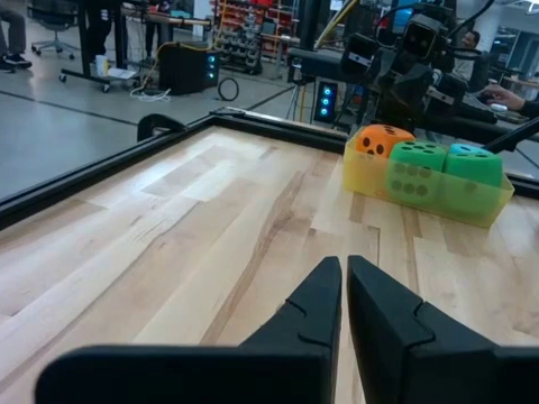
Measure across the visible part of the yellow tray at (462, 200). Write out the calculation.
Actual span ≈ 23.9 cm
Opposite edges: (343, 164), (505, 204)
Apparent span = √((505 - 343)² + (204 - 164)²) = 167 px
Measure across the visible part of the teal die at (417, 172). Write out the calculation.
Actual span ≈ 7.4 cm
Opposite edges: (388, 166), (439, 177)
Apparent span = √((439 - 388)² + (177 - 166)²) = 52 px
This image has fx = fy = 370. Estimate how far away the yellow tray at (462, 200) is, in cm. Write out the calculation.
Distance from the camera = focal length · actual span / apparent span = 370 · 23.9 / 167 = 53.0 cm
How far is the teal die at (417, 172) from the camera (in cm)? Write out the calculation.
Distance from the camera = focal length · actual span / apparent span = 370 · 7.4 / 52 = 52.7 cm
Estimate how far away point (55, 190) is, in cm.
39.9
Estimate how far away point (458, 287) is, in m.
0.39
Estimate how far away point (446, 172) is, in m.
0.54
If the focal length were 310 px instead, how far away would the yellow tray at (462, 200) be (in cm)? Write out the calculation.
Distance from the camera = focal length · actual span / apparent span = 310 · 23.9 / 167 = 44.4 cm
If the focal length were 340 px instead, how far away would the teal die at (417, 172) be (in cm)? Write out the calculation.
Distance from the camera = focal length · actual span / apparent span = 340 · 7.4 / 52 = 48.4 cm
